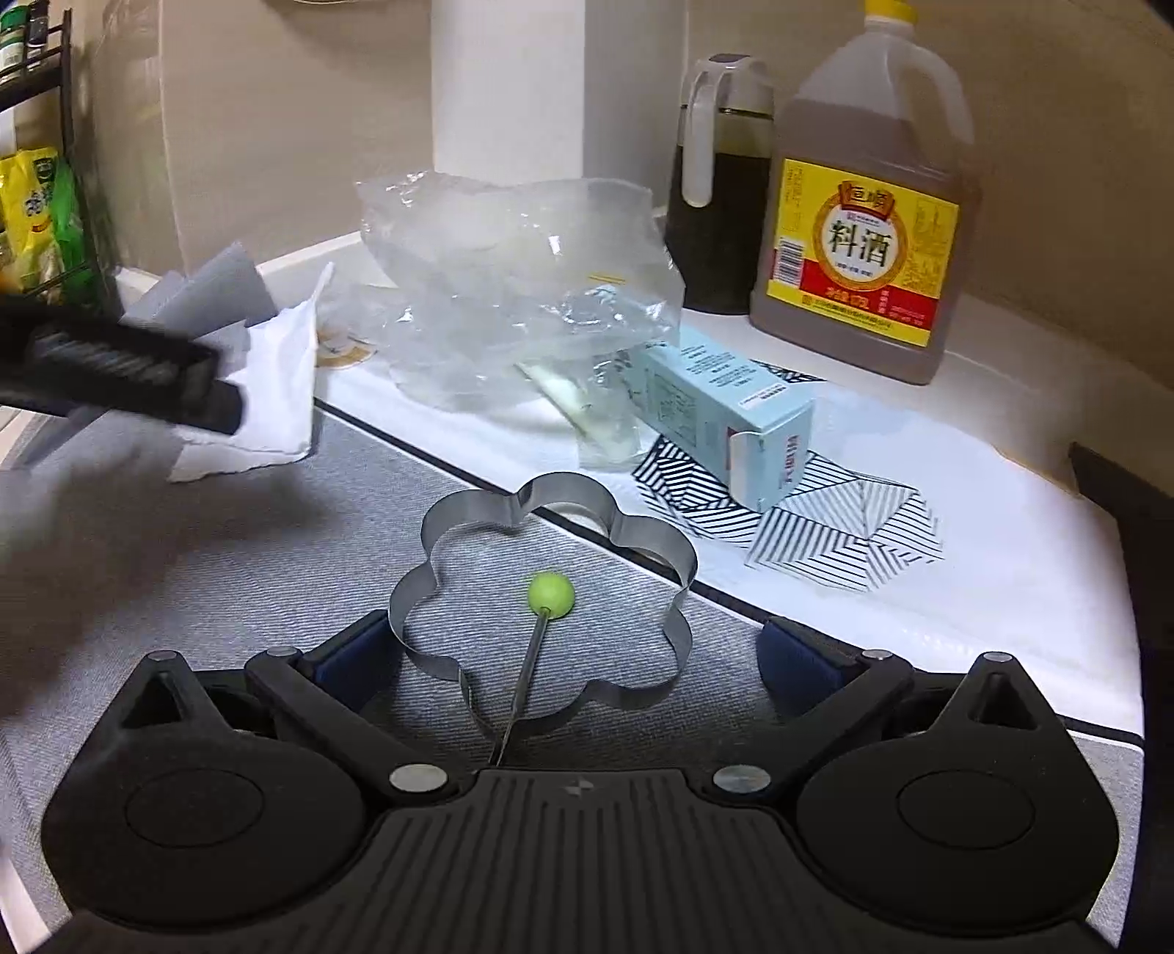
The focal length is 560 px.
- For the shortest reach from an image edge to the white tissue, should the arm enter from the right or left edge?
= left
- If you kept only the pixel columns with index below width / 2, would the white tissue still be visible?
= yes
